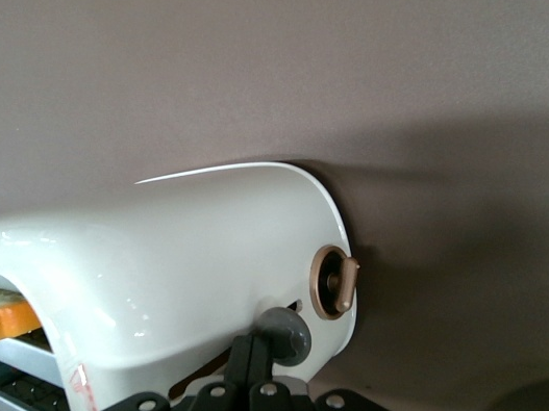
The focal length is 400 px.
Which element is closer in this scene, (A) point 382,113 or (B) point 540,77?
(B) point 540,77

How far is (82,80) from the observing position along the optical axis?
38.1 centimetres

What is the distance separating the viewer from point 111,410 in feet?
0.327

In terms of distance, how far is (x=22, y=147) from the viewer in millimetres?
481

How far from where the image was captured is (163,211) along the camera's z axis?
0.168 meters

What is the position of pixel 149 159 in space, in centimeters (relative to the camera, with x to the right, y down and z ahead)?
(-10.7, -3.9, 34.8)

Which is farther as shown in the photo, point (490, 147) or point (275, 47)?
point (275, 47)

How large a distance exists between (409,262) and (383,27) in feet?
0.429

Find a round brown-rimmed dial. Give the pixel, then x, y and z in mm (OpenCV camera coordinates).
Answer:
[338, 282], at (33, 40, 208)

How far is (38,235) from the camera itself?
15.6 centimetres

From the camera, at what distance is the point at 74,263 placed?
142 mm

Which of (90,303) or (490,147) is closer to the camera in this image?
(90,303)

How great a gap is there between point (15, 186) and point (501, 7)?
553 millimetres

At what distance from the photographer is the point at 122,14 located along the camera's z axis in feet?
1.078

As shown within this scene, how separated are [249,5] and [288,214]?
0.473ft

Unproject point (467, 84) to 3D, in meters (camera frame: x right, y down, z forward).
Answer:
(0.094, -0.059, 0.195)

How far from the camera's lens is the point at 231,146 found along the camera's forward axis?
0.290 meters

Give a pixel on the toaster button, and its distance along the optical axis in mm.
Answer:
[284, 335], 154 mm

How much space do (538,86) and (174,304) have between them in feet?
0.596
